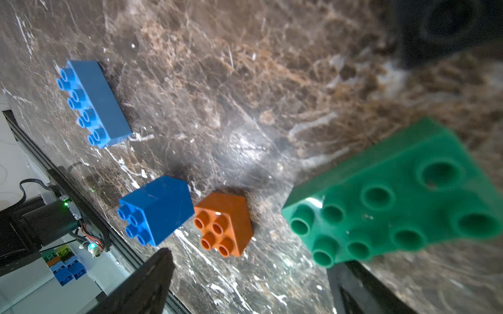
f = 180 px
need width of the orange square
Report lengths in centimetres.

approximately 3.9 centimetres

Which is further into the scene, the orange square or the green oblong brick?

the orange square

Please determine how far apart the green oblong brick near (394, 196) and the orange square near (223, 224) are. Report lengths in centimetres.

approximately 8.6 centimetres

